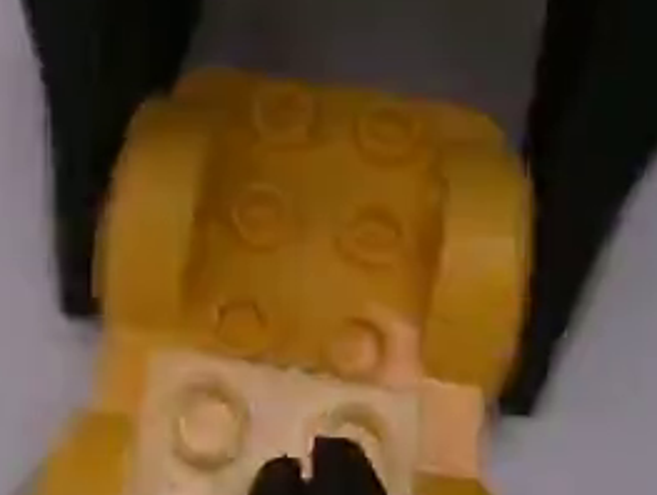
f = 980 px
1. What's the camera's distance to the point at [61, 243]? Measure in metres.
Its depth is about 0.142 metres.
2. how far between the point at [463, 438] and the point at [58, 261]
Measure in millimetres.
About 64 millimetres.
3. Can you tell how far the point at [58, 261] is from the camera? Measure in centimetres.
Roughly 14.6 centimetres from the viewpoint.
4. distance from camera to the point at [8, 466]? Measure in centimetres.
Depth: 14.9 centimetres.
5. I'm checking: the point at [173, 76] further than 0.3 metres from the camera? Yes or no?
no
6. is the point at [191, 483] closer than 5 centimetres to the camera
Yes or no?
no
